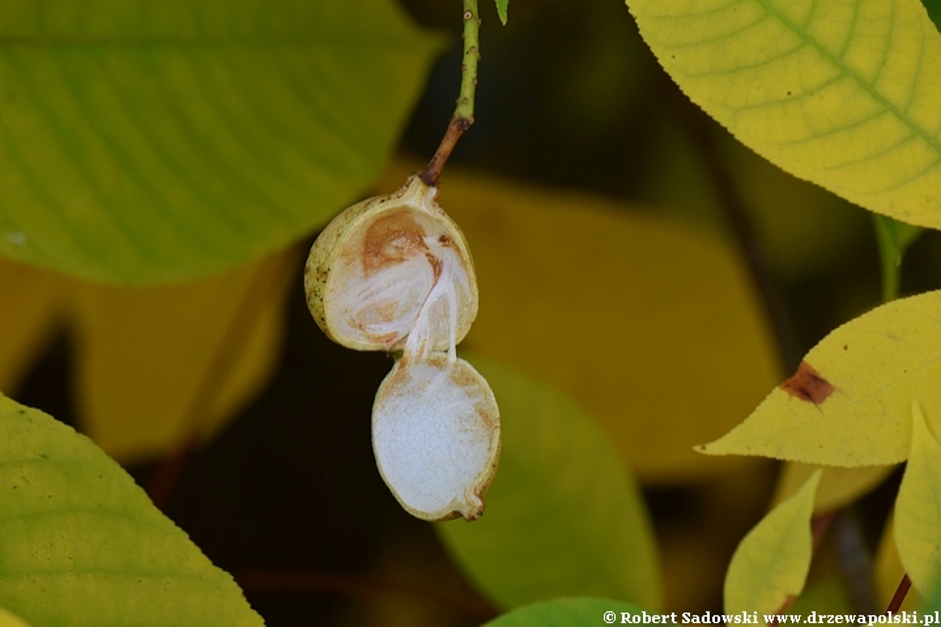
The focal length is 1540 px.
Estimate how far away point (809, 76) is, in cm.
23.9
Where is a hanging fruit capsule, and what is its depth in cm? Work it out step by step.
Location: (420, 321)
Endpoints: (373, 199), (456, 515)
Apparent span = sqrt((456 - 373)^2 + (515 - 199)^2) = 327 px
True span: about 5.1 cm
Distance from the camera = focal length * true span / apparent span = 1540 * 5.1 / 327 = 24.0 cm
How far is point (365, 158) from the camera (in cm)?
30.7
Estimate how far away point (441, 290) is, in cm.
24.5
